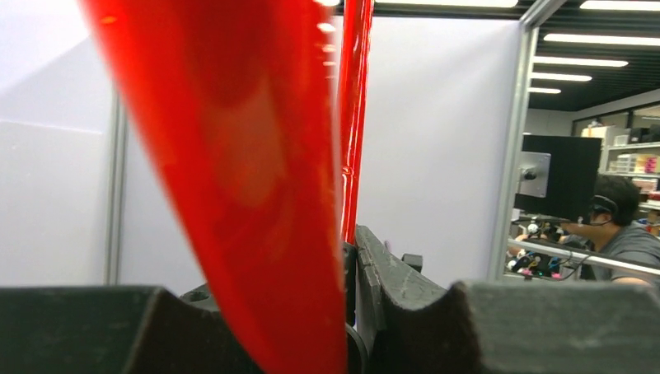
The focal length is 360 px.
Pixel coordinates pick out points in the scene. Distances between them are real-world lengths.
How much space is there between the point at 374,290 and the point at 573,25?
13.906ft

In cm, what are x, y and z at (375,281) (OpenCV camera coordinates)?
(1.1, 2.3, 8.6)

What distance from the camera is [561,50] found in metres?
3.784

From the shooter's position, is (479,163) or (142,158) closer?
(479,163)

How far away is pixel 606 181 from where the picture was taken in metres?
1.333

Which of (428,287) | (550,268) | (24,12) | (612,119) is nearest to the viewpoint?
(428,287)

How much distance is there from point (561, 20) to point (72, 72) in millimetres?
3856

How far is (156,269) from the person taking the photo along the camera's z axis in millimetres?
999

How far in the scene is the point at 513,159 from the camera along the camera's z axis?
2.634 ft

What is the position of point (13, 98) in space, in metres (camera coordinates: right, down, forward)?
(-0.642, -0.180, 0.715)

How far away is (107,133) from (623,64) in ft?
16.678

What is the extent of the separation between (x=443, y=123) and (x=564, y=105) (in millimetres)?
4271

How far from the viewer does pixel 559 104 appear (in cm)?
420.2

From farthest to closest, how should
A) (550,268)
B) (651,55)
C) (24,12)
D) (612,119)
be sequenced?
1. (612,119)
2. (651,55)
3. (550,268)
4. (24,12)

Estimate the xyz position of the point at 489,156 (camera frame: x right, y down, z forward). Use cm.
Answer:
(36.9, -7.0, 82.6)

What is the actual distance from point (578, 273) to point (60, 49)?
1.372m

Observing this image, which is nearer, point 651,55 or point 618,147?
point 651,55

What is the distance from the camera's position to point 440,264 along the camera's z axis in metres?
0.859

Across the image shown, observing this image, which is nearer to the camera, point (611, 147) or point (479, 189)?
point (479, 189)

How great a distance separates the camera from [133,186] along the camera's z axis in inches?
39.23

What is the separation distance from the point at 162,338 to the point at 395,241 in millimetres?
862

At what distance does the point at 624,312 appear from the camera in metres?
0.033

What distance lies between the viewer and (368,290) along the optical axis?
0.280 feet
